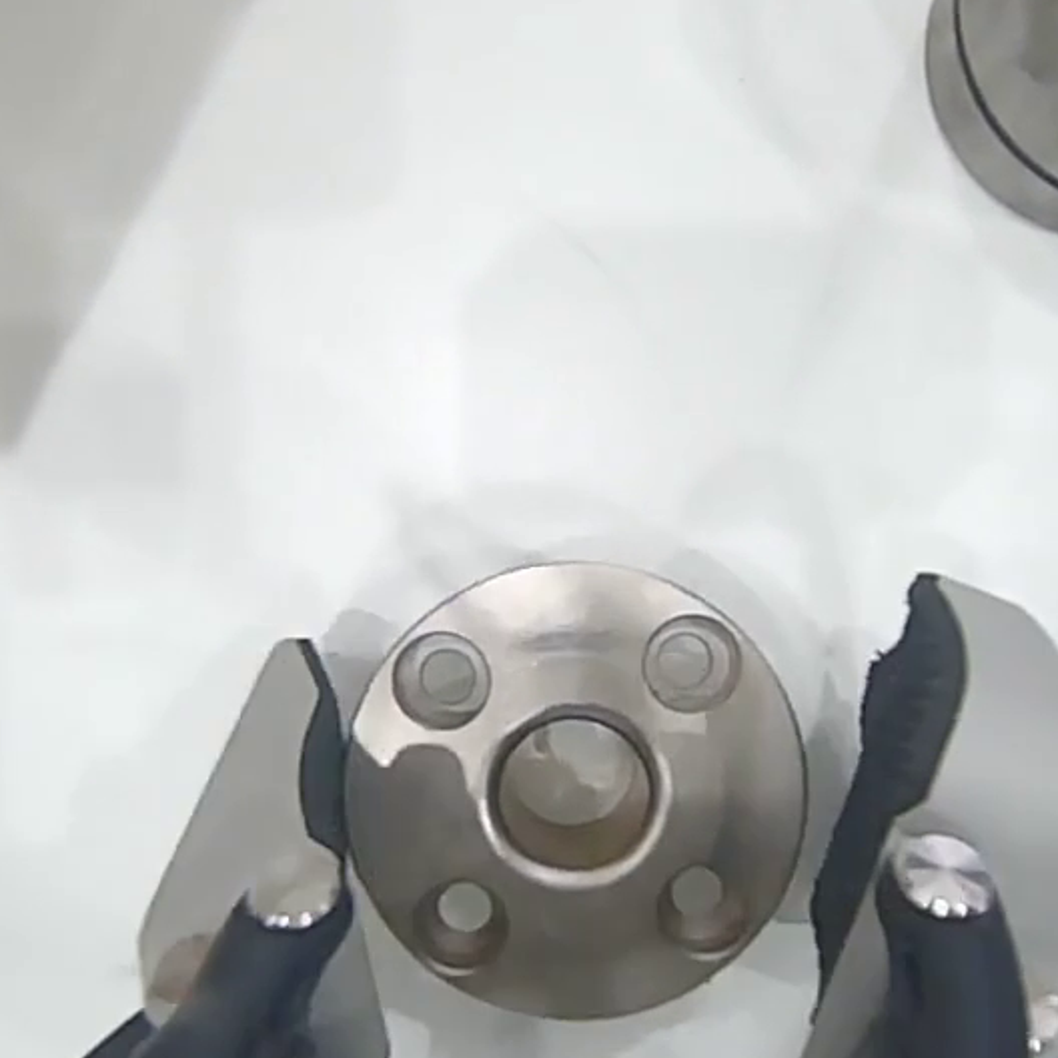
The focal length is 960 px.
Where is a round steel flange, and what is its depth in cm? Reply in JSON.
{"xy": [578, 764], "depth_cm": 11.2}
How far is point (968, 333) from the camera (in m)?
0.134
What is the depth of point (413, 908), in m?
0.109
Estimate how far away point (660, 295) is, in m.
0.134
